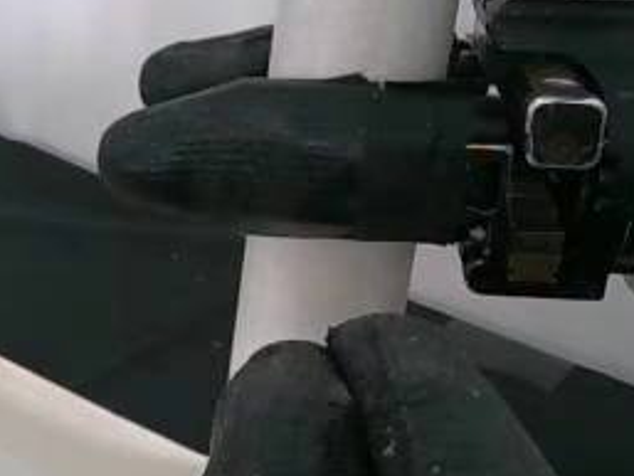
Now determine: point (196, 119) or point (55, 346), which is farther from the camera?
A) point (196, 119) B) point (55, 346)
B)
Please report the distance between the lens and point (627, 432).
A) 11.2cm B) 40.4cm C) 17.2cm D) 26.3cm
B)
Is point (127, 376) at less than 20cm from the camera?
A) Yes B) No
B)
